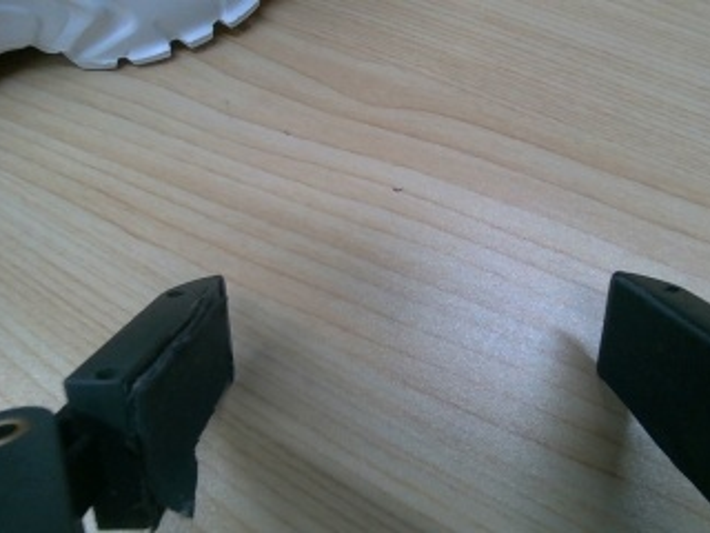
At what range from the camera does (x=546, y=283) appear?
11.1 centimetres

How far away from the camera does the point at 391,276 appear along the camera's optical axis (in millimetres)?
114

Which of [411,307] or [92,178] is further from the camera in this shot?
[92,178]

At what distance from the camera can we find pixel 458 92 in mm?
144

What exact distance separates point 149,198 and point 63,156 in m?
0.032

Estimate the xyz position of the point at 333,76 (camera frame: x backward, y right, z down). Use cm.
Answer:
(-14.9, -0.6, -5.9)

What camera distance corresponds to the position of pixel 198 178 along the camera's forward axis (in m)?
0.132

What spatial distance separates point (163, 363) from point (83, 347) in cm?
5.8

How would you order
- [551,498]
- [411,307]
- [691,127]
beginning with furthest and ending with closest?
[691,127]
[411,307]
[551,498]

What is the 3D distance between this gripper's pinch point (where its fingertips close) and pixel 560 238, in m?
0.040

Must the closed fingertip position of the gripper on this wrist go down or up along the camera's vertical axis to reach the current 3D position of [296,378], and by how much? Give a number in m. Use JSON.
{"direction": "down", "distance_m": 0.017}

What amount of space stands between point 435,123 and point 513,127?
0.022 meters

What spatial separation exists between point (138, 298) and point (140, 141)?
0.051 m

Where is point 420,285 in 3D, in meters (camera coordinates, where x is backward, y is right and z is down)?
(-0.113, 0.015, 0.004)

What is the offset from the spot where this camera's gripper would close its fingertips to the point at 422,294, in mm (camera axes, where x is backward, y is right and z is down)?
(0, 2, 0)

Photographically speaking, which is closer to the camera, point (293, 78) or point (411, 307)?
point (411, 307)

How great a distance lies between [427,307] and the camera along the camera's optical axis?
110 millimetres

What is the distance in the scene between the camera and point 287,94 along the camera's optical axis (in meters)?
0.146

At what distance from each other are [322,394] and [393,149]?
0.228 ft

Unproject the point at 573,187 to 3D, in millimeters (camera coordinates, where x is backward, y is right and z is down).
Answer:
(-125, 58, -21)

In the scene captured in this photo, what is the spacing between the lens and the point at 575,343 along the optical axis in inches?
4.10

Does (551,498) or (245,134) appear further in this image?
(245,134)

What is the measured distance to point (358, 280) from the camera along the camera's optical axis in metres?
0.114

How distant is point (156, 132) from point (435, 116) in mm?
81

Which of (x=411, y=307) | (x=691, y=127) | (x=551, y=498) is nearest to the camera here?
(x=551, y=498)

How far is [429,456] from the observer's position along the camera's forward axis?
0.095 metres

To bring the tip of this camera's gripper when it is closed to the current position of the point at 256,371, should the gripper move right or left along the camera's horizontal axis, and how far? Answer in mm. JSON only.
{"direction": "left", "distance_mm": 35}
